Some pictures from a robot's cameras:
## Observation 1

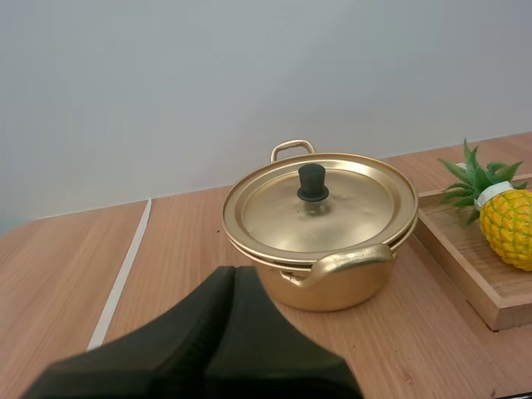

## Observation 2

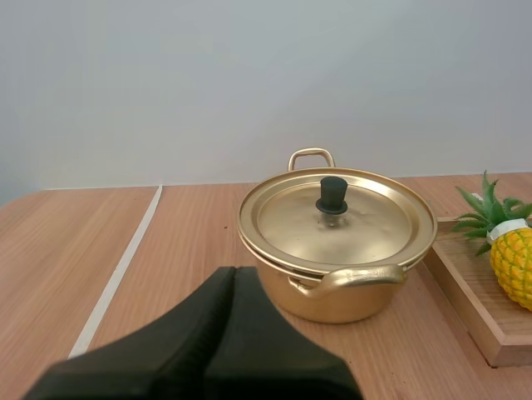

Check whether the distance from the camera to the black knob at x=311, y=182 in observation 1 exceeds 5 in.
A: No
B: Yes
B
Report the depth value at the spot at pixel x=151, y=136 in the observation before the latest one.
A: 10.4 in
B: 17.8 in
B
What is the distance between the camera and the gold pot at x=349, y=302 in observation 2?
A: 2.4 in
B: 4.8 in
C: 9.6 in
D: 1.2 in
C
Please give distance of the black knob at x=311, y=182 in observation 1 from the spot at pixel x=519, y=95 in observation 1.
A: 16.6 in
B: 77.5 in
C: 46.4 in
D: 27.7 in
A
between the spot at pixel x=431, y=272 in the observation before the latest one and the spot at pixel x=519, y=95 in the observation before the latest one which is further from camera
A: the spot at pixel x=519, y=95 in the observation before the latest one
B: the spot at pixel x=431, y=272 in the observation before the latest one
A
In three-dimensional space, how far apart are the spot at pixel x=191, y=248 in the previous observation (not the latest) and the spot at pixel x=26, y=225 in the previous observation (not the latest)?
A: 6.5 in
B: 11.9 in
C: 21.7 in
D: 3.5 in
B
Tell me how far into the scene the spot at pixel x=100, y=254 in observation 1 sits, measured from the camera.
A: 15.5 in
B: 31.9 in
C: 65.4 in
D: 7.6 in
A
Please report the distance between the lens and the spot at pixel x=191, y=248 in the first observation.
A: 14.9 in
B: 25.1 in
A
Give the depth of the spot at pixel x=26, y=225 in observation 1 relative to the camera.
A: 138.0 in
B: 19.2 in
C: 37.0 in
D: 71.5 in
B
